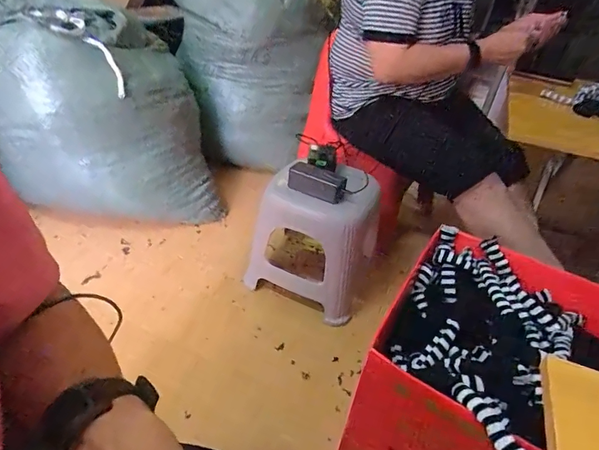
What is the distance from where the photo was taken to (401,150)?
46.01 inches

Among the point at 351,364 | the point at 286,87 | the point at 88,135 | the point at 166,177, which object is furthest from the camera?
the point at 286,87

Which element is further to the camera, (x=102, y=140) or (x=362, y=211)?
(x=102, y=140)

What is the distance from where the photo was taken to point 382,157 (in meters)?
1.202

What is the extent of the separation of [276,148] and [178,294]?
735mm

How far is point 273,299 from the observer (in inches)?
42.63

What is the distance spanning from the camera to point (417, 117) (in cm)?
109.4

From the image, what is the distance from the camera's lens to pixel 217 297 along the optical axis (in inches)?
42.78

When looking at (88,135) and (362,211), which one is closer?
(362,211)

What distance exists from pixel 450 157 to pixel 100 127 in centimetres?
95.7

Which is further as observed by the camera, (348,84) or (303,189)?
(348,84)

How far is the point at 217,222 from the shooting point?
4.400 feet

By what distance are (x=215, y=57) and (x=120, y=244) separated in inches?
31.49

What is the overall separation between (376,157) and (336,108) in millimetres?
190

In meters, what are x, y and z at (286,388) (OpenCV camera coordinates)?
(-0.029, 0.373, 0.906)

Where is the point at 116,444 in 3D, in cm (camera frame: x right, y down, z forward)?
(-9.8, 11.8, 21.2)

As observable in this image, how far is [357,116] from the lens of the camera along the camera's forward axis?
1195 mm

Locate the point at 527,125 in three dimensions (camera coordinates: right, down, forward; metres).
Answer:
(0.638, -0.279, 1.111)

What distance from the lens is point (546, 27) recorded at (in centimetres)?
97.6

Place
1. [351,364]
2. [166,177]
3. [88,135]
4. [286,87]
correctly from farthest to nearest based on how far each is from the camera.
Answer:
[286,87] → [166,177] → [88,135] → [351,364]

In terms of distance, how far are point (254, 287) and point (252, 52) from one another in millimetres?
902

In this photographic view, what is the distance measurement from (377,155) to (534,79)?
1.707 feet

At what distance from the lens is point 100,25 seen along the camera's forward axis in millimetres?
1210
